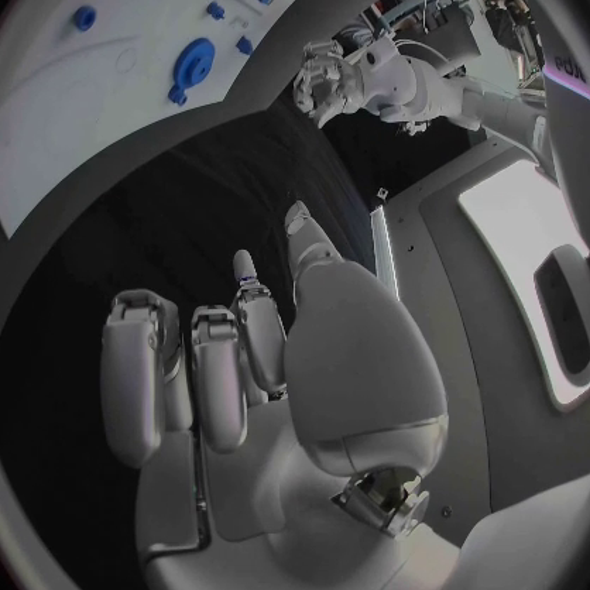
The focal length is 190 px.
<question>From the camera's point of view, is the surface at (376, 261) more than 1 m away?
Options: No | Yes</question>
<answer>Yes</answer>
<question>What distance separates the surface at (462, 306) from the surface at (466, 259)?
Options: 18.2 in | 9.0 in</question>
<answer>18.2 in</answer>
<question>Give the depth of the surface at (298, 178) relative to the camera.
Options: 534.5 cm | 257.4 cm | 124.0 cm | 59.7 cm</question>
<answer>124.0 cm</answer>
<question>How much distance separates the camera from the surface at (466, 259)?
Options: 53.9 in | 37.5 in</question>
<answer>53.9 in</answer>
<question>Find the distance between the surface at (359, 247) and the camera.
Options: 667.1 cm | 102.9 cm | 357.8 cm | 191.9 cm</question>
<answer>191.9 cm</answer>
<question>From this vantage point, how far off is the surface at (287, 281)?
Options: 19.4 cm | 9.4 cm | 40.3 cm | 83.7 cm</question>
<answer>83.7 cm</answer>
